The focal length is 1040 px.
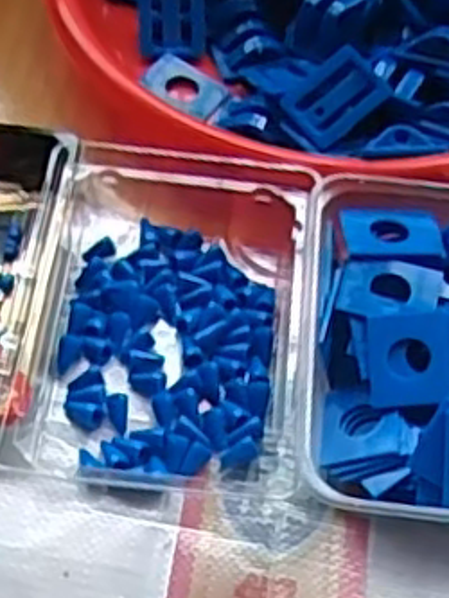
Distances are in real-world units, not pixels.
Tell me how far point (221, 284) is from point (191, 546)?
0.424ft

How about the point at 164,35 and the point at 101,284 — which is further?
the point at 164,35

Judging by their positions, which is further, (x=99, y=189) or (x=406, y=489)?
(x=99, y=189)

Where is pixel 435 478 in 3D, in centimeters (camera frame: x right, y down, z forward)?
(8.0, 6.8, 38.9)

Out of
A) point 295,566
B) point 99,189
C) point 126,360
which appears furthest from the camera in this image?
point 99,189

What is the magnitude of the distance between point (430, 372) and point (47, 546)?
166 mm

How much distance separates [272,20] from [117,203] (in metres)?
0.146

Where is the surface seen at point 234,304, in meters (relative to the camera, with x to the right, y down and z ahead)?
(0.004, 0.003, 0.464)

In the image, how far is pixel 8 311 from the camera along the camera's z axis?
456 millimetres

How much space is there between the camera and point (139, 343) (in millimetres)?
451

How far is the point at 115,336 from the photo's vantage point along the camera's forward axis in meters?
0.450

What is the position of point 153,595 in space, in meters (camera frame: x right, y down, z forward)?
(-0.027, 0.111, 0.381)

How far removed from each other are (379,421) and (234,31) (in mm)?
256

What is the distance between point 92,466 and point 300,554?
8.9cm

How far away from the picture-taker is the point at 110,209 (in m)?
0.502

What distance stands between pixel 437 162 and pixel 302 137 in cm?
6.7

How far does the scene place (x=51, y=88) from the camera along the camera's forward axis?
56.3cm

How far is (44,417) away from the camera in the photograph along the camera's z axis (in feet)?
1.406

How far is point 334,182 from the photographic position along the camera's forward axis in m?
0.473

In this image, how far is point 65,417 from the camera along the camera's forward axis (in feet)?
1.417

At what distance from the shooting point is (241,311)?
1.513ft

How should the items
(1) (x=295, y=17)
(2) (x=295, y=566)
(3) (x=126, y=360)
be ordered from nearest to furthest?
(2) (x=295, y=566)
(3) (x=126, y=360)
(1) (x=295, y=17)
